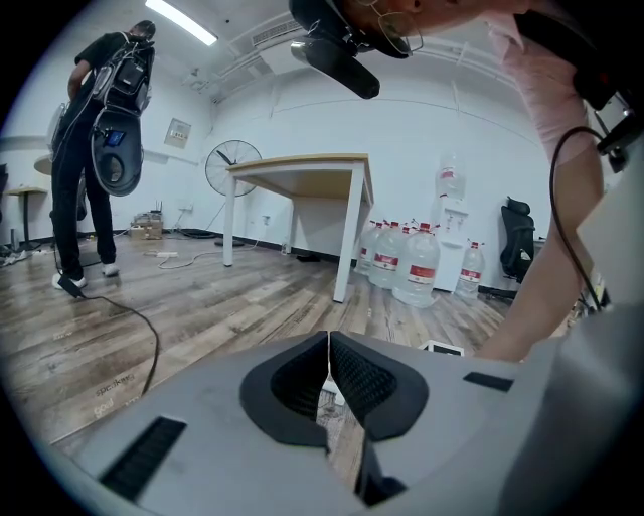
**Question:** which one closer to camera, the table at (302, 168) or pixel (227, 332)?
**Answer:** pixel (227, 332)

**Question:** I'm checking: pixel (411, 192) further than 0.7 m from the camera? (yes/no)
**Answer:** yes

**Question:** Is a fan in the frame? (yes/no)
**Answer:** yes

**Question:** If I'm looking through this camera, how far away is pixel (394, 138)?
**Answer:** 1.31 m

